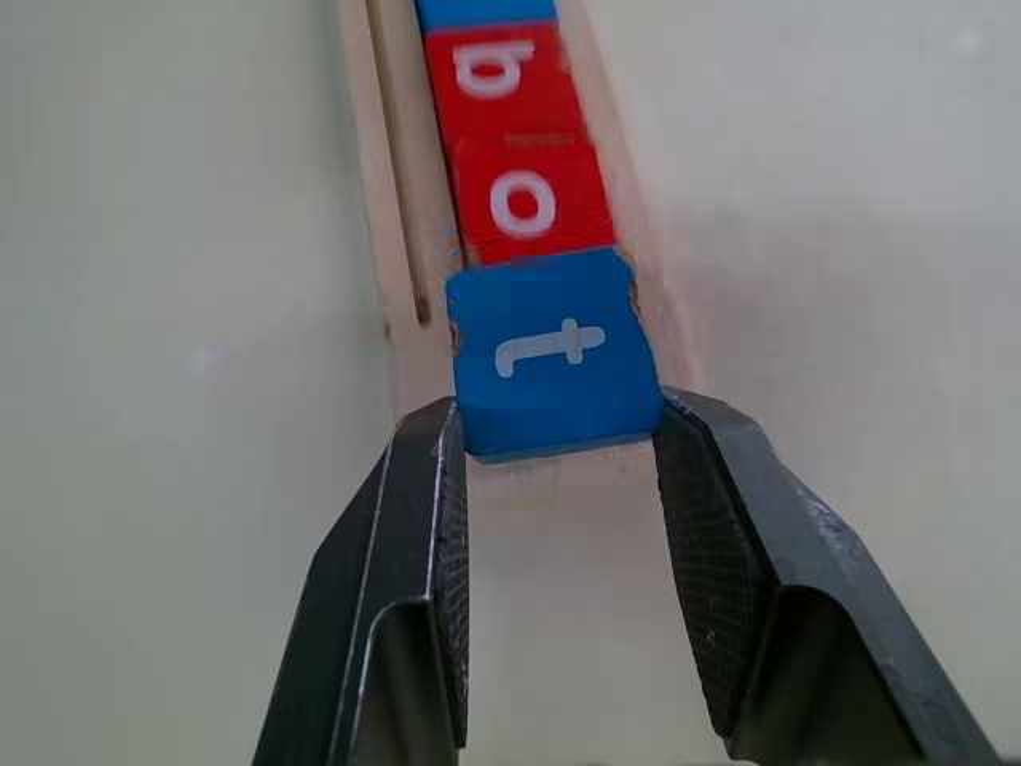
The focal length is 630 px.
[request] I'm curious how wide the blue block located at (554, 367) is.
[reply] 3.1cm
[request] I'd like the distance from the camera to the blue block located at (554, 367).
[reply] 10.0cm
